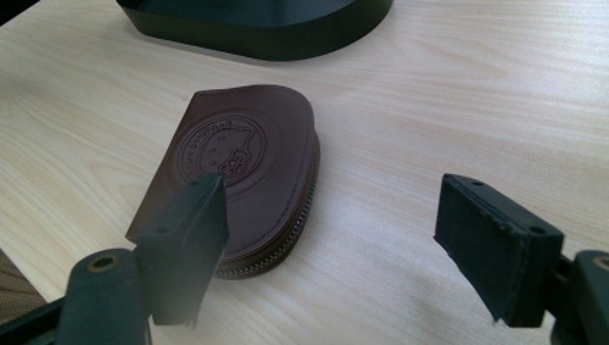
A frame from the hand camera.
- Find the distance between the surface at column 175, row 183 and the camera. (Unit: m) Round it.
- 0.16 m
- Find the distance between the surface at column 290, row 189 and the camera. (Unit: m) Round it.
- 0.14 m
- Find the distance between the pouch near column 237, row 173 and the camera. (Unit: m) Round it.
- 0.16 m
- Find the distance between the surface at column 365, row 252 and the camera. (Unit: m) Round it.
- 0.15 m
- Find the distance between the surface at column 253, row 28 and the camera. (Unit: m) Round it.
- 0.23 m
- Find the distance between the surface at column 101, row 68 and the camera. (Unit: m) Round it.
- 0.30 m
